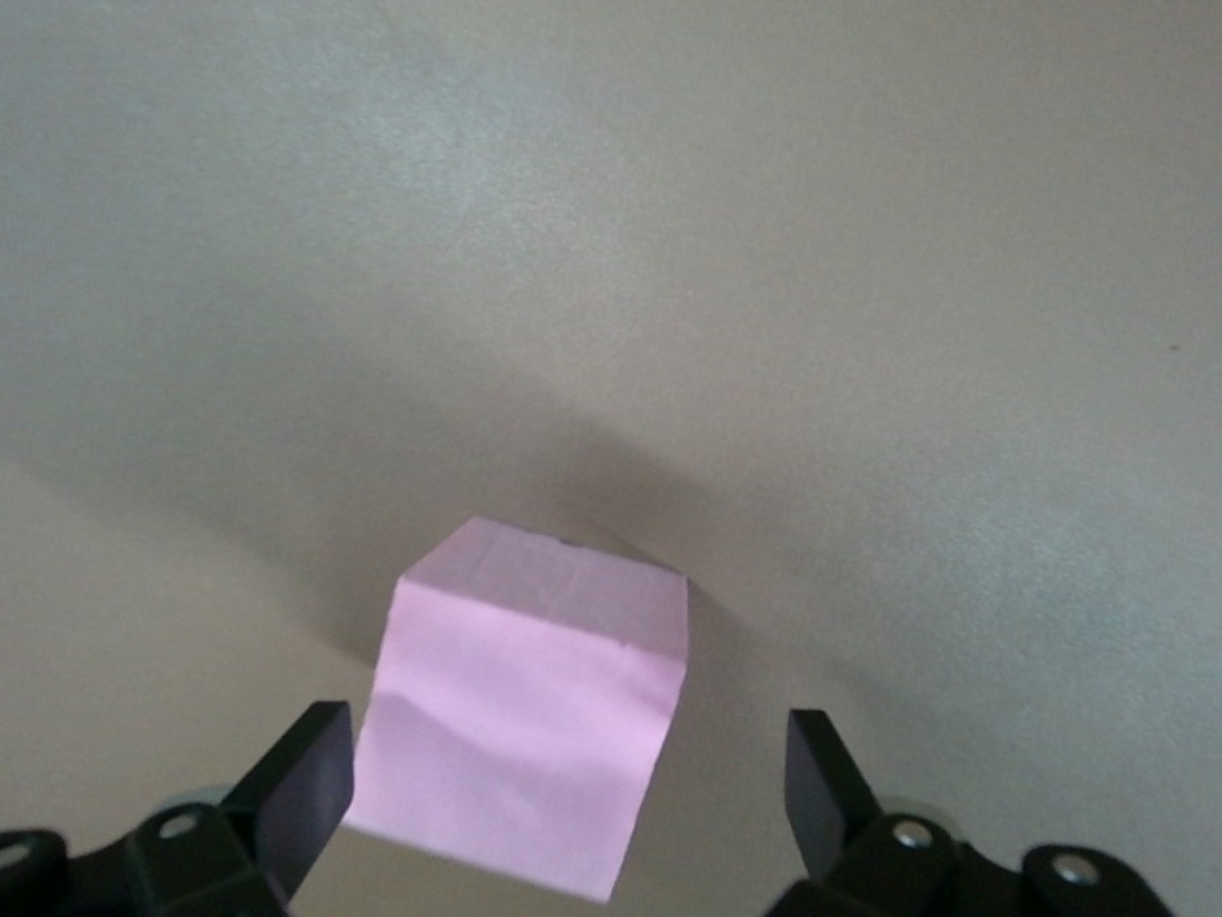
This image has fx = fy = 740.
More than 30 mm wide: is that true of the pink block @ <531, 663>?
Yes.
Depth of the pink block @ <531, 663> from the viewer, in millimeters? No need to be exact. Answer in a sentence.
Seen from the camera, the pink block @ <531, 663> lies at a depth of 153 mm.
